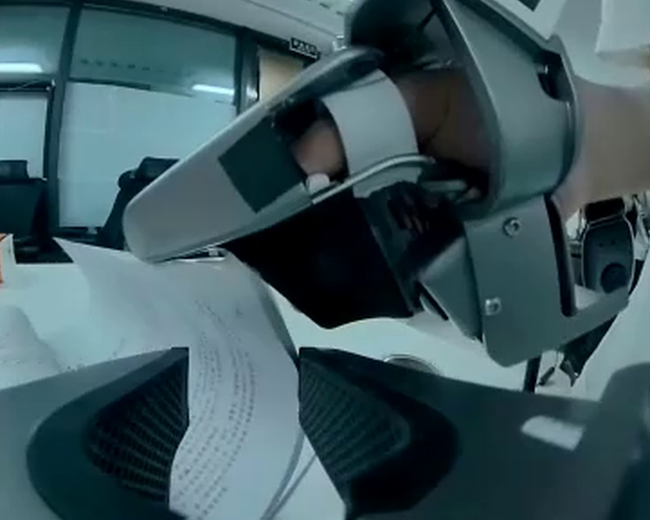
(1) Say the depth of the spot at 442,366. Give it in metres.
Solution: Approx. 0.27 m.
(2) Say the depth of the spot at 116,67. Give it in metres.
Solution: Approx. 1.36 m.
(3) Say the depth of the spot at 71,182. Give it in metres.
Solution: Approx. 1.37 m.
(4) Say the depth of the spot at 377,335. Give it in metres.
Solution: Approx. 0.32 m.
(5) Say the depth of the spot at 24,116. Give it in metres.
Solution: Approx. 0.97 m.
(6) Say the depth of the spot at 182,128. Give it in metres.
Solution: Approx. 1.88 m.
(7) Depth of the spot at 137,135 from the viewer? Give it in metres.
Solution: Approx. 1.64 m.
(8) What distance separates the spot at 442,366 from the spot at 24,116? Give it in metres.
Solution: Approx. 2.56 m.
